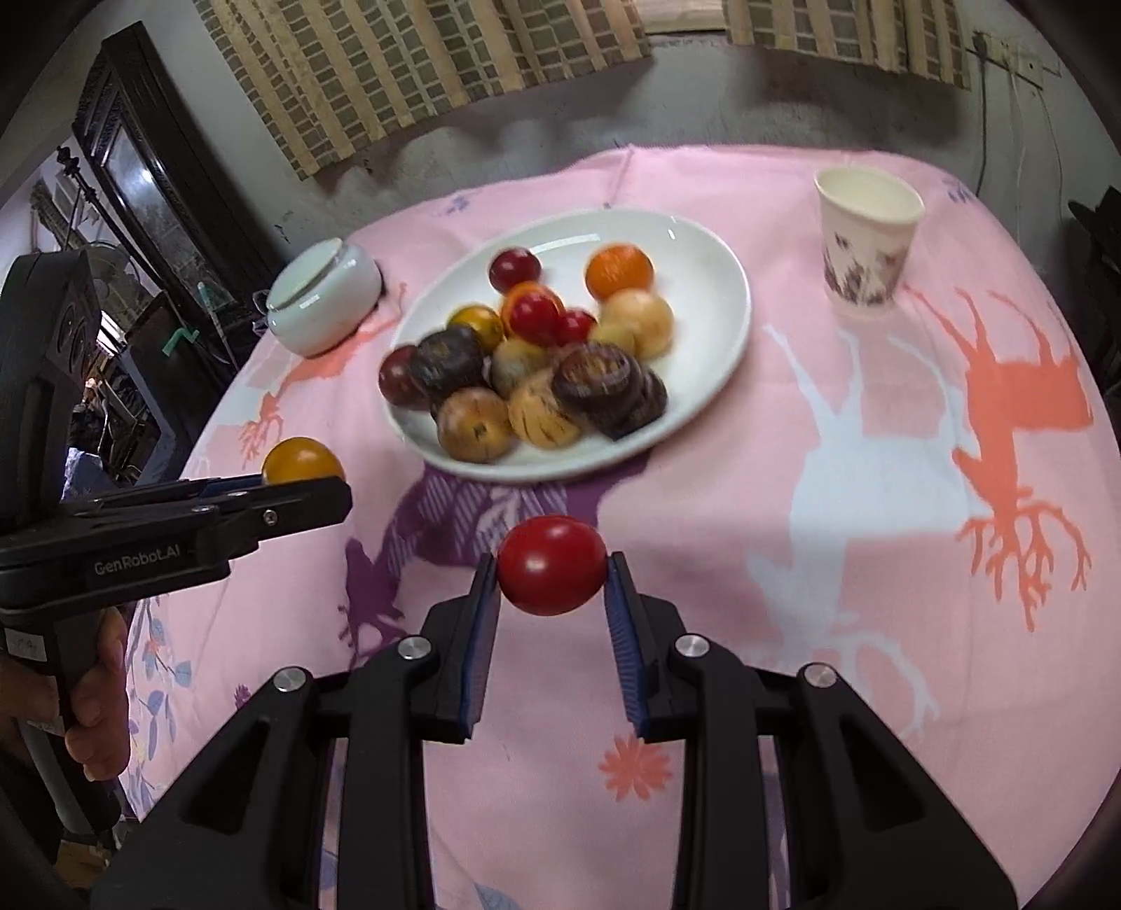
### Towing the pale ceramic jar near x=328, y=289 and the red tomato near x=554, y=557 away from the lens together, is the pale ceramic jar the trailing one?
No.

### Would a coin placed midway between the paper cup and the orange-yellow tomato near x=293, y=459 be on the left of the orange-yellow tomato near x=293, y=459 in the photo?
No.

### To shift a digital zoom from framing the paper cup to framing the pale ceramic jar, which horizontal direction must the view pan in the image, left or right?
Left.

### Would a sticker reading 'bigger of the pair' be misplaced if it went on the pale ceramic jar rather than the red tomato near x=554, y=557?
No.

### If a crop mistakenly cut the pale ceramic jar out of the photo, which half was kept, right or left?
Right.

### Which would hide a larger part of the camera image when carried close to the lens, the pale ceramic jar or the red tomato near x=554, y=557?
The pale ceramic jar.

